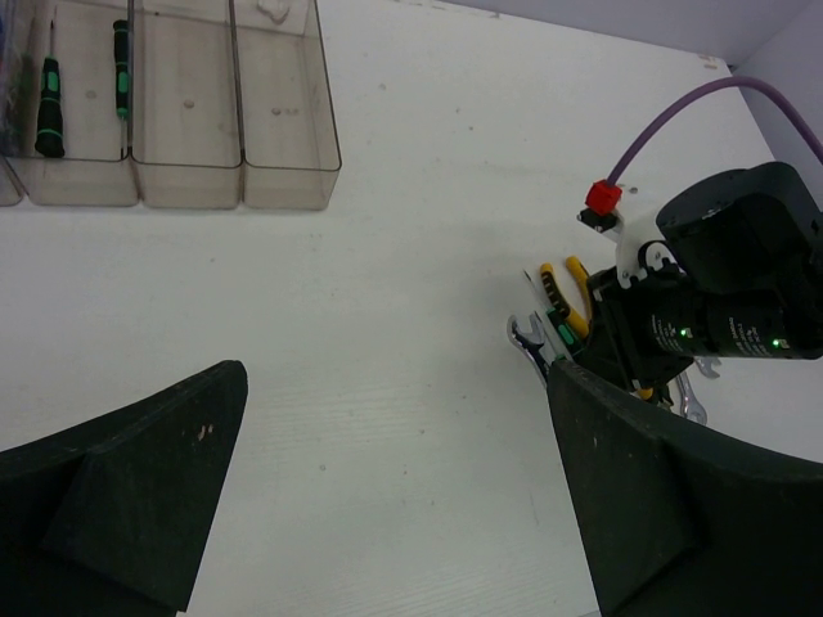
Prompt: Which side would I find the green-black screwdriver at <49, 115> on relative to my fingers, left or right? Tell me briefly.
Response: With respect to the fingers, the green-black screwdriver at <49, 115> is located on the left.

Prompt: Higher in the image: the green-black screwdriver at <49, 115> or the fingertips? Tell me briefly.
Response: The green-black screwdriver at <49, 115> is higher in the image.

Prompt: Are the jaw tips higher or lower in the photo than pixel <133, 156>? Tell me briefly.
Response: The jaw tips are lower in the photo.

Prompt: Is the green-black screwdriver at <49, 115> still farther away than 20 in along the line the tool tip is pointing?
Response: No

